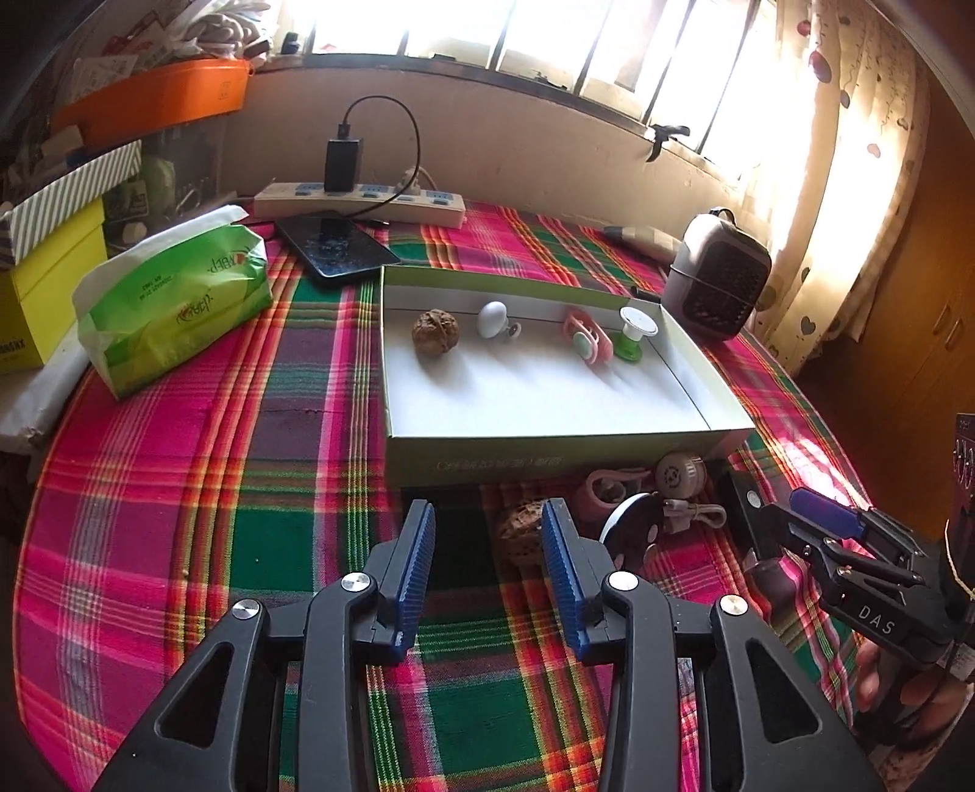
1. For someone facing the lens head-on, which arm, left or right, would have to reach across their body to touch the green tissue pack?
left
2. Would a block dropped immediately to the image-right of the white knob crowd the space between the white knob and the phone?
no
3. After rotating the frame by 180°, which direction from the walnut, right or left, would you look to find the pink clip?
left
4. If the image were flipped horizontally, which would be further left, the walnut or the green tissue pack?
the walnut
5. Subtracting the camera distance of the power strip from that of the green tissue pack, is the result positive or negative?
negative
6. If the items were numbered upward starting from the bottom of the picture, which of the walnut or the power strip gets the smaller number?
the walnut
